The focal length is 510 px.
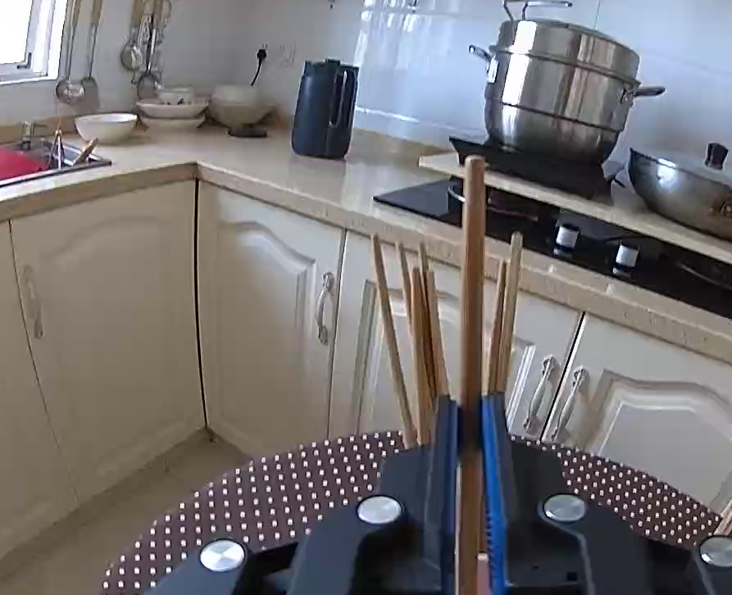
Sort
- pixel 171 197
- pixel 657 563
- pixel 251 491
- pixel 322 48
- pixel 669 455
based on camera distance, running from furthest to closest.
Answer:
pixel 322 48, pixel 171 197, pixel 669 455, pixel 251 491, pixel 657 563

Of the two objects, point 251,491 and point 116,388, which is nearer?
point 251,491

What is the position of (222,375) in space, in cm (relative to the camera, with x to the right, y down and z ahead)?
(-35.8, 19.1, 120.4)

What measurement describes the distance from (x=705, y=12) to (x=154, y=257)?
1340 millimetres

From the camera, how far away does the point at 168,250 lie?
1.027m

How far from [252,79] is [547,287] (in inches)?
54.43

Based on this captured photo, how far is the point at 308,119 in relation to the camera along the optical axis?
1.131 meters

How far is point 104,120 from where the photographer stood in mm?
1085

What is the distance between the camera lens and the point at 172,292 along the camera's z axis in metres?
1.077

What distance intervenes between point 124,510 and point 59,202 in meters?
0.722

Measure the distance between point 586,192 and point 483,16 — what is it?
67.6 centimetres

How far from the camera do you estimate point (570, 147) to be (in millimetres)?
801

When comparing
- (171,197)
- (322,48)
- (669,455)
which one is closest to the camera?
(669,455)

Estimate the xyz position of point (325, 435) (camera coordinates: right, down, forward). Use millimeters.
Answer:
(-91, 291, 1047)

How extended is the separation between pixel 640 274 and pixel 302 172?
0.680 m

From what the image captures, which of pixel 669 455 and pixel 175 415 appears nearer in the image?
pixel 669 455

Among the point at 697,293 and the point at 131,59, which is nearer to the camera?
the point at 697,293

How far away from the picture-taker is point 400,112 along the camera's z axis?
1.378 m

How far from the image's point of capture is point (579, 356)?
2.217 ft

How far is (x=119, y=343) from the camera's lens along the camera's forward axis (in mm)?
990

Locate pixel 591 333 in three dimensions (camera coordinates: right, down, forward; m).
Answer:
(0.313, 0.053, 0.655)

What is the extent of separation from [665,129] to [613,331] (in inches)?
25.76

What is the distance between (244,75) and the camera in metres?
1.641
